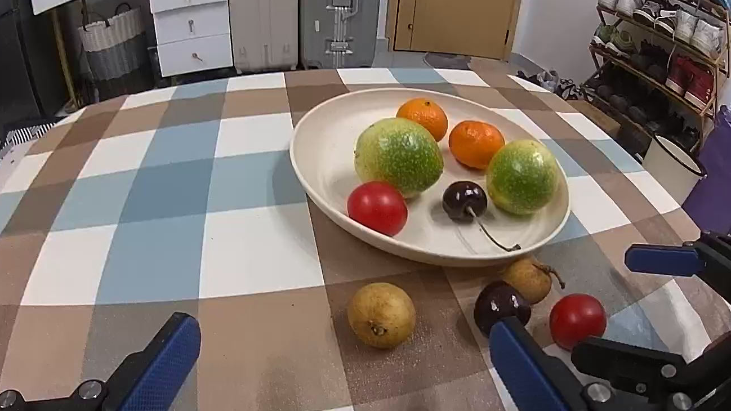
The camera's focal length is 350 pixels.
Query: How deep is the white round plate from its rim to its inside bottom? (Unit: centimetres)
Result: 2.4
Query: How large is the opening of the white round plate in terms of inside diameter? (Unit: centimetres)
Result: 18.9
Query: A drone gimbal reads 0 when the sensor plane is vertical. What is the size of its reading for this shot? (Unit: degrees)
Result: 41
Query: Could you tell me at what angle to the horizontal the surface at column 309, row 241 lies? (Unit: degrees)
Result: 0
